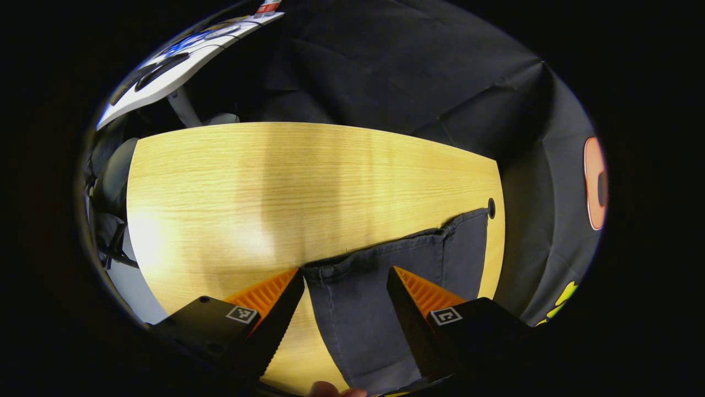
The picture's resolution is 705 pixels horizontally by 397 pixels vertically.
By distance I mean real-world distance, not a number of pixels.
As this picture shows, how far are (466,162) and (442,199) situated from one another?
0.122m

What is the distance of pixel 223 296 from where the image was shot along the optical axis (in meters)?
0.108

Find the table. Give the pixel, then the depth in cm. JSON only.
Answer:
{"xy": [232, 187], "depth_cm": 12.6}

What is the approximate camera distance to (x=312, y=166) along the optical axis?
0.159m

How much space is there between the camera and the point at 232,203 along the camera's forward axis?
0.410 ft

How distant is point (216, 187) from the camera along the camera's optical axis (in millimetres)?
119

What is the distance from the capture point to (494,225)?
1.044ft

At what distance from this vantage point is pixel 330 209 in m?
0.163

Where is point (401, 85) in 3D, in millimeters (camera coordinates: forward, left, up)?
(428, -160, 417)

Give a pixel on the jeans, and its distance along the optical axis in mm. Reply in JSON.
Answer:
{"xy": [380, 286], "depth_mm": 170}

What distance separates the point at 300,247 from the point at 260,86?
799 mm

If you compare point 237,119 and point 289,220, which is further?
point 237,119

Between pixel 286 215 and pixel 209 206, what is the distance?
72mm

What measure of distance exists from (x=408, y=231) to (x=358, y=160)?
4.34 inches

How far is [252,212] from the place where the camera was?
133 mm

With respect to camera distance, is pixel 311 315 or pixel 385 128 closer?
pixel 311 315

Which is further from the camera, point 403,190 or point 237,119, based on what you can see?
point 237,119

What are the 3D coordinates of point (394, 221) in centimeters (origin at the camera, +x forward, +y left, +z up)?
(19.1, -4.9, -2.6)

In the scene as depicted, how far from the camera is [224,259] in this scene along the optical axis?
0.116 m
